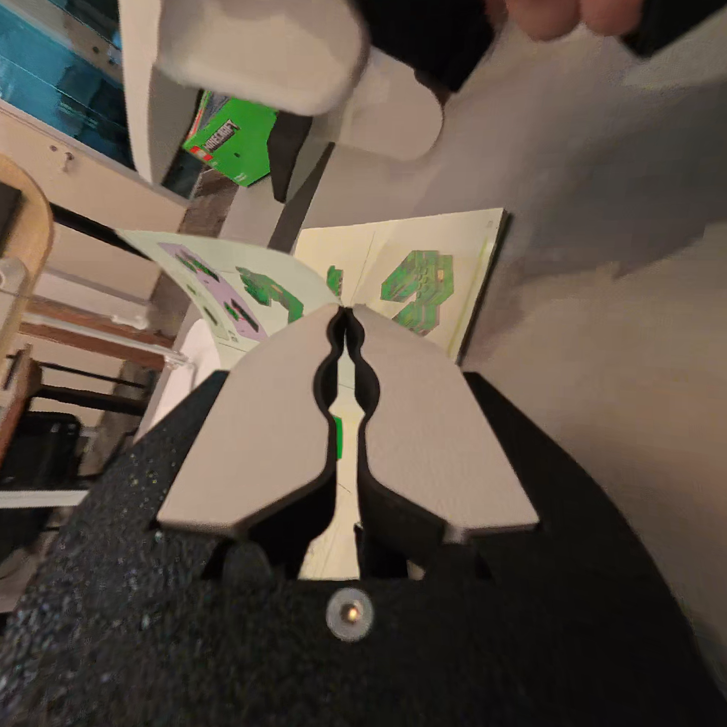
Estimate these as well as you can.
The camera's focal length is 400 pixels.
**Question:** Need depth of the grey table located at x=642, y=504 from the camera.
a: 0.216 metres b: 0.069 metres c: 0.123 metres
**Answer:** c

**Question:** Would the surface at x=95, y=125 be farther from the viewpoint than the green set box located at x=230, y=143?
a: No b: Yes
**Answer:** b

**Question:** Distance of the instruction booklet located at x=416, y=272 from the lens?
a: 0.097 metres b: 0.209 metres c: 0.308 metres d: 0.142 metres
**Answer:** b

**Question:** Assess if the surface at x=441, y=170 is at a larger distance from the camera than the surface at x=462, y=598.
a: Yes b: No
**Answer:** a

